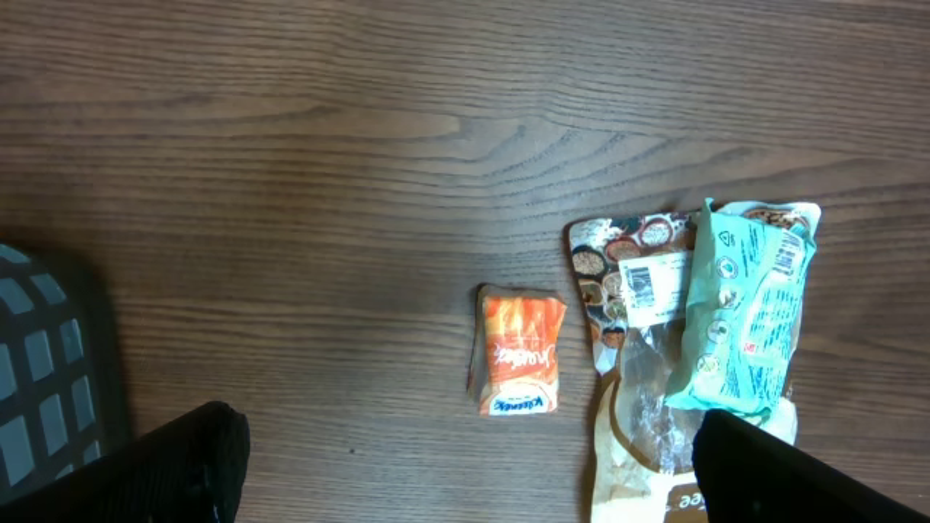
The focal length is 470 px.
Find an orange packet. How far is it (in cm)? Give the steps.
Location: (520, 314)
Edge pixels: (474, 349), (555, 356)
Apparent size = √((555 - 474)² + (356 - 349)²) = 81 px
Physical size ≈ 4.8 cm
Distance from the camera = focal length · physical size / apparent size = 470 · 4.8 / 81 = 27.9 cm
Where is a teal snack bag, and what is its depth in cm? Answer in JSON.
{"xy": [753, 247], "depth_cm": 26.2}
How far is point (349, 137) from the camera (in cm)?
28.2
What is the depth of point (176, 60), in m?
0.270
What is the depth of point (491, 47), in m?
0.280
